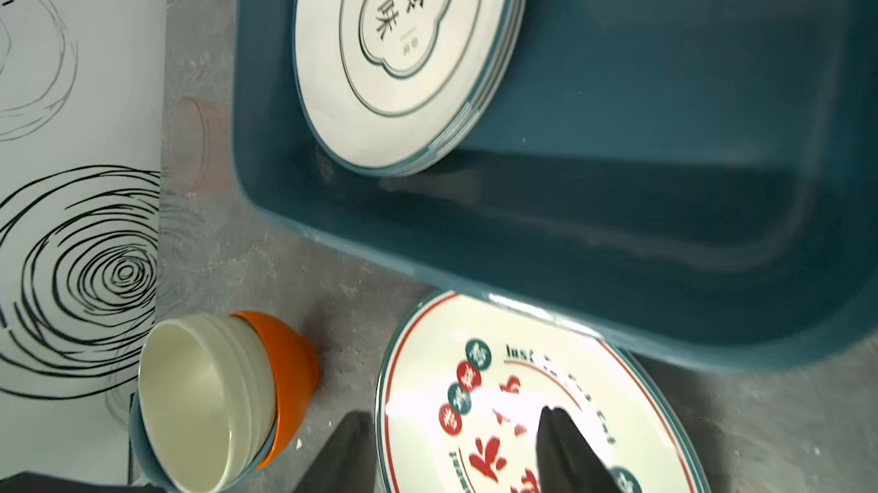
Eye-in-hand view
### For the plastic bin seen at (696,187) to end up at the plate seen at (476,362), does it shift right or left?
left

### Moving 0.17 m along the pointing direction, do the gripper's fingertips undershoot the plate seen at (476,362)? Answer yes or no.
no

